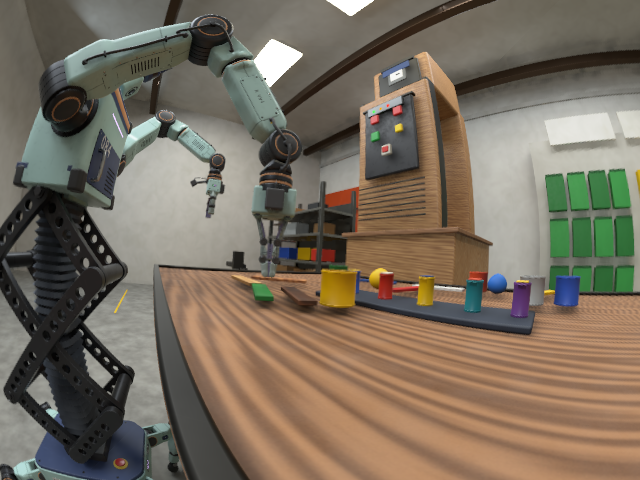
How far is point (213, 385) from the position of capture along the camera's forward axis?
12.5 cm

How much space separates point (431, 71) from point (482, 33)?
1.970 m

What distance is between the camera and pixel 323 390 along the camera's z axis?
13.6 cm

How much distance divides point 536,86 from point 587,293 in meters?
5.194

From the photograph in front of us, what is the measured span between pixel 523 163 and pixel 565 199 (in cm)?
115.6

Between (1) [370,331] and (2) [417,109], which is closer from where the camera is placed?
(1) [370,331]

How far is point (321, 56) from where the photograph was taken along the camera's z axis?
360.8 centimetres

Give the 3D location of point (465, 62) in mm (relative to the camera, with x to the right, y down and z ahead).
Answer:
(2620, -3196, 3080)

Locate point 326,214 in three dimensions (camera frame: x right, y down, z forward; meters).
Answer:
(0.111, -0.436, 4.204)

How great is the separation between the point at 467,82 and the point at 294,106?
3.626 metres

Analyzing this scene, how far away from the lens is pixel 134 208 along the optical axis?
14.872 ft

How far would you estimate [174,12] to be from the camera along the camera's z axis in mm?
1972

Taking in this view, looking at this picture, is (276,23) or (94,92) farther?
(276,23)

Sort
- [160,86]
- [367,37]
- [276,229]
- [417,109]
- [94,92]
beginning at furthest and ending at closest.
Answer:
1. [276,229]
2. [160,86]
3. [367,37]
4. [417,109]
5. [94,92]

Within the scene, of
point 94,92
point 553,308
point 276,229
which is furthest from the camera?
point 276,229

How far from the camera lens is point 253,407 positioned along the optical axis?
109mm

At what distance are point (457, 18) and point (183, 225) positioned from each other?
6.842 m

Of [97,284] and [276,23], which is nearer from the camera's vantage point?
[97,284]

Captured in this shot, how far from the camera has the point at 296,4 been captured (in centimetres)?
241.8

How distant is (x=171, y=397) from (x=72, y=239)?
50.9cm

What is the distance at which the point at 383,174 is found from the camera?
2.136 metres

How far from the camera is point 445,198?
1838 millimetres

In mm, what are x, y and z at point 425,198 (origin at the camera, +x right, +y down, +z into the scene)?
(855, -336, 1857)
